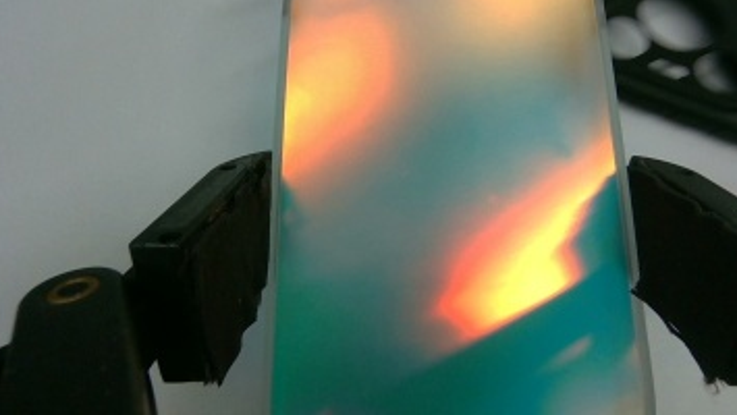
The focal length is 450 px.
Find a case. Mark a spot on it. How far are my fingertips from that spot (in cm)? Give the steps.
Where the fingertips would meet: pixel (445, 196), depth ≈ 11.4 cm
Case: pixel (449, 175), depth ≈ 7.9 cm
Forward = object depth − fingertip depth = 7.9 − 11.4 = -3.5 cm
Right of the fingertips ≈ -0.2 cm
Down from the fingertips ≈ -0.6 cm
Total distance = √(forward² + right² + down²) = √((-3.5)² + (-0.2)² + (-0.6)²) = 3.6 cm
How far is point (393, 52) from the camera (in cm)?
8.5
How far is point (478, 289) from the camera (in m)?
0.076
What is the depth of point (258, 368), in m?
0.111
